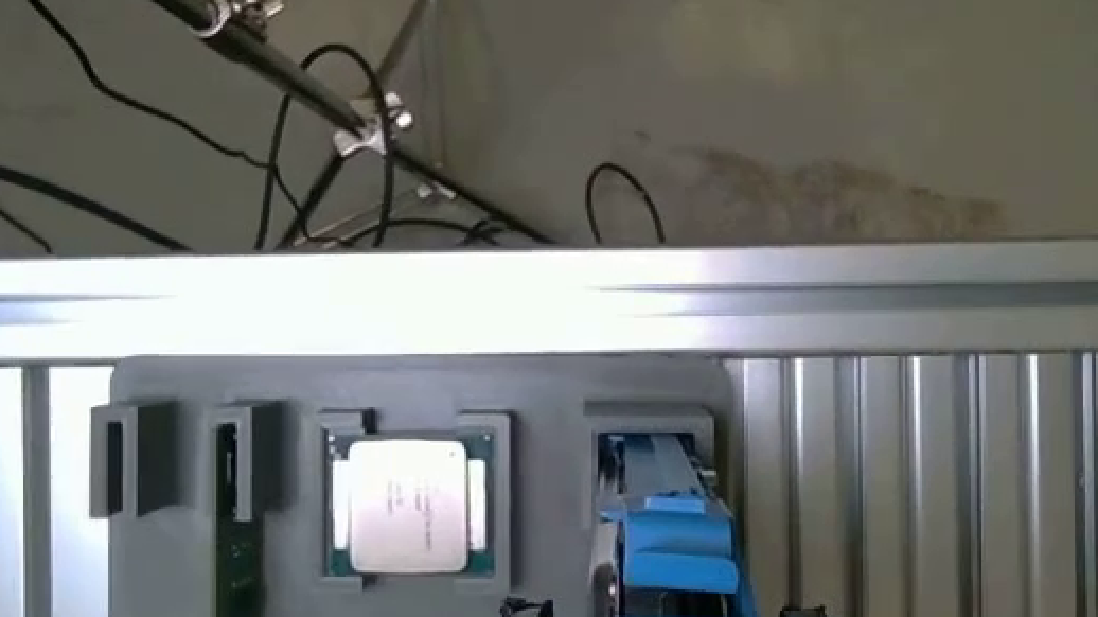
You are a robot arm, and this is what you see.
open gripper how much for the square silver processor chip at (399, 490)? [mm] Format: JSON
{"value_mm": 44}
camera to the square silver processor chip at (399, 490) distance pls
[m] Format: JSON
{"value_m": 0.262}
